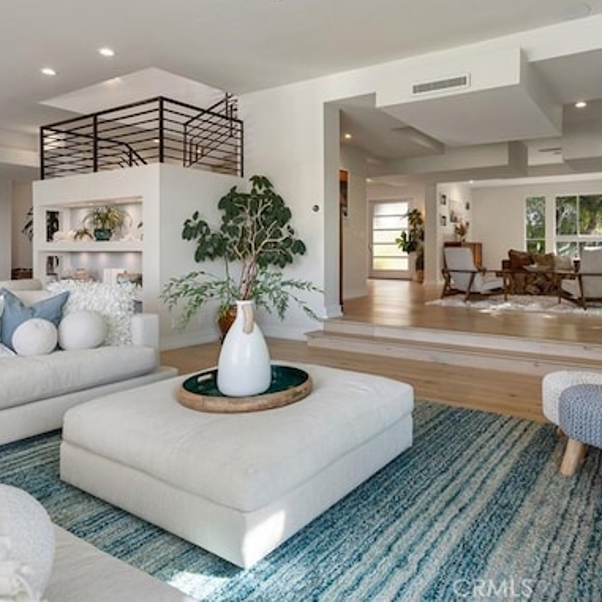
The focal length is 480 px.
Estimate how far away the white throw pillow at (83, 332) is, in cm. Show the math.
Endpoints: (57, 329), (108, 329)
Actual span ≈ 31.8 cm
Span in pixels = 108 − 57 = 51 px
Distance from the camera = focal length × actual span ÷ span in pixels = 480 × 31.8 ÷ 51 = 299.3 cm
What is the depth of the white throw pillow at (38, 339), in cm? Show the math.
Endpoints: (11, 337), (58, 337)
Actual span ≈ 27.2 cm
Span in pixels = 58 − 11 = 47 px
Distance from the camera = focal length × actual span ÷ span in pixels = 480 × 27.2 ÷ 47 = 277.8 cm
